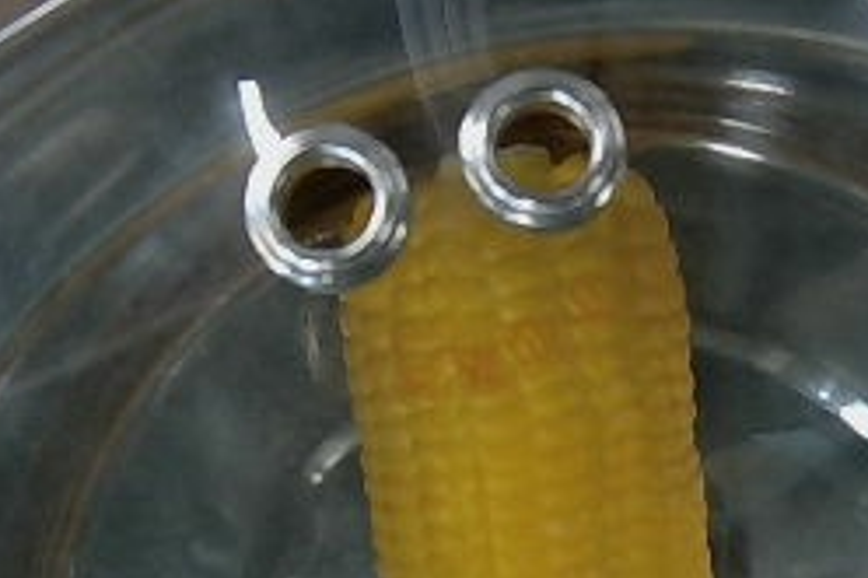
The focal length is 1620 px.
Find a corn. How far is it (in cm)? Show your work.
Position in the image: (516, 359)
Edges: (370, 497), (696, 447)
Span in pixels = √((696 - 370)² + (497 - 447)²) = 330 px
Physical span ≈ 4.9 cm
Distance from the camera = focal length × physical span / span in pixels = 1620 × 4.9 / 330 = 24.1 cm
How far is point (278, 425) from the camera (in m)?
0.262
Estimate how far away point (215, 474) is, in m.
0.260
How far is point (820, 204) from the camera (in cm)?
25.4
